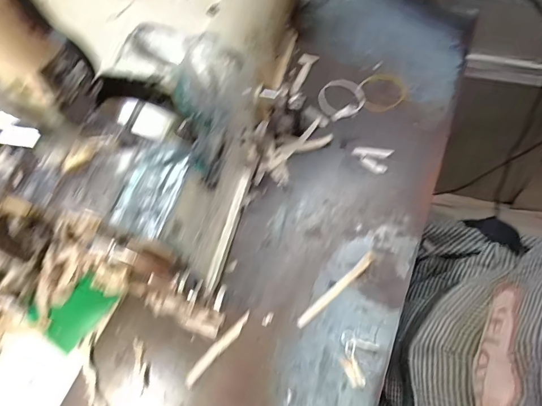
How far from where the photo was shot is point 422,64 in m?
0.50

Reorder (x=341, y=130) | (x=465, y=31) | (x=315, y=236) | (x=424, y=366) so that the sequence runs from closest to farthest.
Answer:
(x=424, y=366) < (x=315, y=236) < (x=341, y=130) < (x=465, y=31)

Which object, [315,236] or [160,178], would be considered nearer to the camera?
[160,178]

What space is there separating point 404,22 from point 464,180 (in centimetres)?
71.5

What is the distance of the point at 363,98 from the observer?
0.48 m

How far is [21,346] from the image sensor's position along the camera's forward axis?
384mm

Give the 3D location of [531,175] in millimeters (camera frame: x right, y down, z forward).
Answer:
(667, -72, 1048)

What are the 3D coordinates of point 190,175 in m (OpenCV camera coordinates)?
(-0.063, -0.022, 0.323)

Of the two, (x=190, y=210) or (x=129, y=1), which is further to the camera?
(x=129, y=1)

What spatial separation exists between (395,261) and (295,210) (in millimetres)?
112

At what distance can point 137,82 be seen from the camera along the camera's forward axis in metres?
0.34

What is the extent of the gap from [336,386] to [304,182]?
0.20 metres

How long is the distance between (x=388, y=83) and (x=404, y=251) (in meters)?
0.21

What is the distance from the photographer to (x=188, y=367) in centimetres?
36.9

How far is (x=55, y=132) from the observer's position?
0.31 m

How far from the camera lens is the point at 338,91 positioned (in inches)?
19.17

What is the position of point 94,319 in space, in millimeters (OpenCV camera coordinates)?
(-170, 112, 393)

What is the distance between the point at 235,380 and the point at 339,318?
0.11m

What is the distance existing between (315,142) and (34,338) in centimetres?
34.5

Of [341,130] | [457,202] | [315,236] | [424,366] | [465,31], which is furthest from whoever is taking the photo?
[457,202]

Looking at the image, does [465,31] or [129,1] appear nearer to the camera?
[129,1]

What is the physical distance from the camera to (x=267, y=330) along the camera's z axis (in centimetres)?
37.6

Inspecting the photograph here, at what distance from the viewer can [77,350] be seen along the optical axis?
1.244 feet
